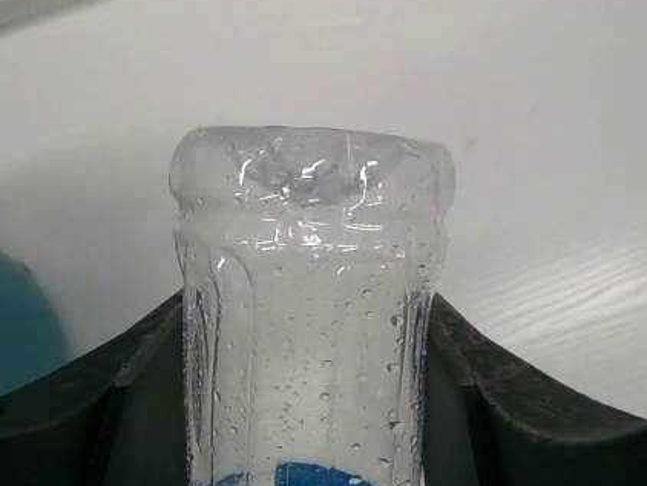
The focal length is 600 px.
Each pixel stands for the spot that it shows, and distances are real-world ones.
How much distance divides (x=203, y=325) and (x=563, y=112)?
1.068 ft

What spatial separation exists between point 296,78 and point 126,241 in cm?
15.7

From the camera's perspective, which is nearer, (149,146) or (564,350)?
(564,350)

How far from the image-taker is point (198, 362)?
13.4cm

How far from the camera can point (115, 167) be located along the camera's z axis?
406 millimetres

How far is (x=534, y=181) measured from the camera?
0.373 metres

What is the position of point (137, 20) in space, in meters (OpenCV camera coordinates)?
(-0.136, -0.162, 0.434)

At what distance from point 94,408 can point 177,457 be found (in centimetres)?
4.4

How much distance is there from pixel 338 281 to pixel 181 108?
11.94 inches

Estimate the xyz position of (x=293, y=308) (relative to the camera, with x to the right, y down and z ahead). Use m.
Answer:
(-0.007, 0.015, 0.140)

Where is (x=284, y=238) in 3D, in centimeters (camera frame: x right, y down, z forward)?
(-0.9, -0.1, 13.8)

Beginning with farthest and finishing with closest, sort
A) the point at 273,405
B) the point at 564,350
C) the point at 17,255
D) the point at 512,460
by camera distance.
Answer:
1. the point at 17,255
2. the point at 564,350
3. the point at 273,405
4. the point at 512,460

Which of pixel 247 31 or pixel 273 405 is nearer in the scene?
pixel 273 405

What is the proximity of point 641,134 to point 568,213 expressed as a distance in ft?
0.240

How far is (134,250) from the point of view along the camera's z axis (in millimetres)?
389

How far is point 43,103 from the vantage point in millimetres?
424

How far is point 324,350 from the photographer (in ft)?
0.470

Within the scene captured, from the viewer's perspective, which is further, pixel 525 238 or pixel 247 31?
pixel 247 31

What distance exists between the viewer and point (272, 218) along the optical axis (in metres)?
0.137

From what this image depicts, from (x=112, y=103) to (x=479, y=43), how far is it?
0.256 m

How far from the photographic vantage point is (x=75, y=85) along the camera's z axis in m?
0.426

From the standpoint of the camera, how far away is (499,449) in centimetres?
7.0

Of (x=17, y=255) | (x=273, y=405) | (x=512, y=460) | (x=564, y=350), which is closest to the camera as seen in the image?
(x=512, y=460)
